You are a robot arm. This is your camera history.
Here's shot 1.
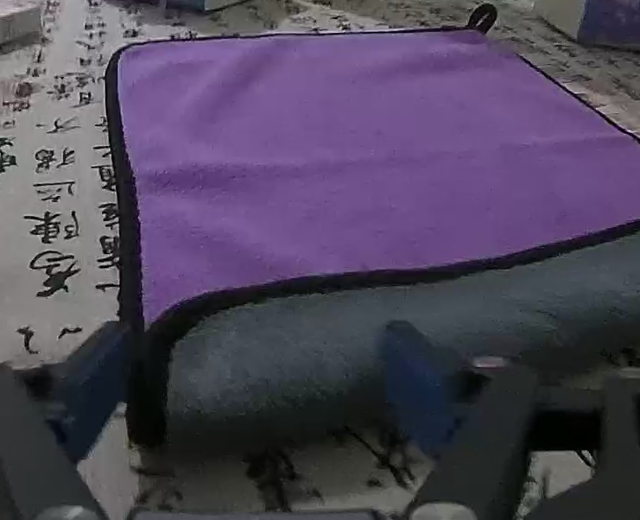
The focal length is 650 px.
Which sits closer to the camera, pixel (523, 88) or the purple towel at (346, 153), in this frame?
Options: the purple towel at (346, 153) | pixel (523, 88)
the purple towel at (346, 153)

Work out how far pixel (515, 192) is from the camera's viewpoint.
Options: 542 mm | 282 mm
282 mm

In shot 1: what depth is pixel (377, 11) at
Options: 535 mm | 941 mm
535 mm

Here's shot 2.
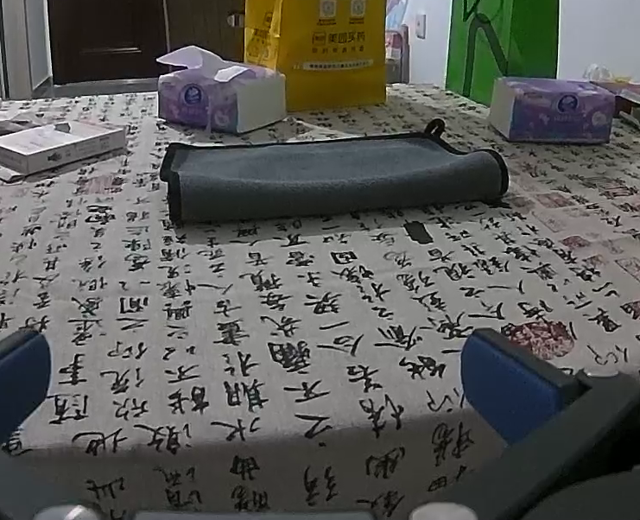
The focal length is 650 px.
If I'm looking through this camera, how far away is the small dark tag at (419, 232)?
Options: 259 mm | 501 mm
501 mm

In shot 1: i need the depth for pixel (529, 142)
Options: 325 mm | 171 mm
325 mm

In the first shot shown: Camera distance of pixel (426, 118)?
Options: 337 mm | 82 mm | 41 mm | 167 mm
337 mm

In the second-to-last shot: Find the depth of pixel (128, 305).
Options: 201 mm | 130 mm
201 mm

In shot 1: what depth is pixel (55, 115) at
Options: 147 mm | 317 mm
317 mm

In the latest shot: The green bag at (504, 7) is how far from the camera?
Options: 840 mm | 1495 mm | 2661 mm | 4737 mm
840 mm

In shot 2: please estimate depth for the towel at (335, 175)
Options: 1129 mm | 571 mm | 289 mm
571 mm

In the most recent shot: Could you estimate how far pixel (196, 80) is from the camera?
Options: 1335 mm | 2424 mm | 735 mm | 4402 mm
735 mm

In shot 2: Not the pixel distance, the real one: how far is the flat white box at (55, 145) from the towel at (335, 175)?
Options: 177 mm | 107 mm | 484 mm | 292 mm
292 mm

